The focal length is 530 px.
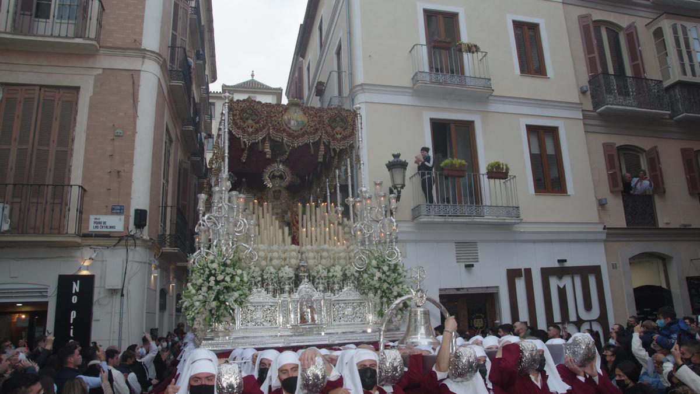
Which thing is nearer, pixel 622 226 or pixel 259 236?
pixel 259 236

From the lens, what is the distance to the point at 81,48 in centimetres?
1020

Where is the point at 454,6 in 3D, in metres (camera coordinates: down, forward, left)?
(-4.71, 13.06, -2.59)

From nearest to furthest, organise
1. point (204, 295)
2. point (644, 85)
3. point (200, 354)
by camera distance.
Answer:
point (200, 354) → point (204, 295) → point (644, 85)

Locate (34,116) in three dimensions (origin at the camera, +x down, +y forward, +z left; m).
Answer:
(-1.55, 10.18, 6.08)

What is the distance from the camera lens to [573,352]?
441cm

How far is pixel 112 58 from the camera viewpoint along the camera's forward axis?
10523 millimetres

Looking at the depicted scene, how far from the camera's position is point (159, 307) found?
1215cm

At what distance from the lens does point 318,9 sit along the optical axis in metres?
17.3

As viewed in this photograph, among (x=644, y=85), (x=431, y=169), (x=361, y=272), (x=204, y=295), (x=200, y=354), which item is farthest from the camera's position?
(x=644, y=85)

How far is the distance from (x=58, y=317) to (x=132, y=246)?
5.39 ft

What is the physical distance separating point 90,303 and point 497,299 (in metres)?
8.13

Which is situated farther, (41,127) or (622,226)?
(622,226)

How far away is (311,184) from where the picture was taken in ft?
38.9

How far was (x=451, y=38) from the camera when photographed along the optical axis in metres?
13.0

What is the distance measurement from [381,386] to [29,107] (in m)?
9.49

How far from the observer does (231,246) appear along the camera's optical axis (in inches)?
313

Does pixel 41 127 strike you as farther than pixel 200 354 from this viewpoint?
Yes

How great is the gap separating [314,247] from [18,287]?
5.15 metres

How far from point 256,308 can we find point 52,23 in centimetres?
749

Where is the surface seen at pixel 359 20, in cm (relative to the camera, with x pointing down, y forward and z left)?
(-414, 1234, -23)

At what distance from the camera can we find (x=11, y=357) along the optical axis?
5.23 m

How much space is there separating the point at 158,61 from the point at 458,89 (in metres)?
6.49
